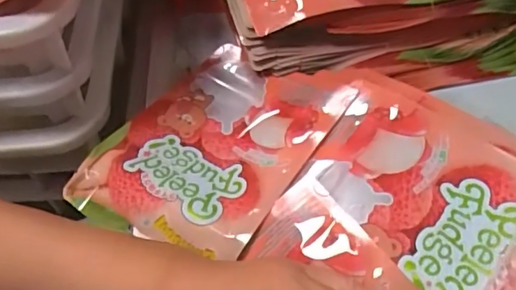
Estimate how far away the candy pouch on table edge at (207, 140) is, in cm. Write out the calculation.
Endpoints: (235, 47), (103, 227)
Actual size ≈ 18.5 cm
Size in pixels = √((235 − 103)² + (227 − 47)²) = 223 px
Focal length ≈ 510 px
Distance from the camera = focal length × actual size / size in pixels = 510 × 18.5 / 223 = 42.3 cm
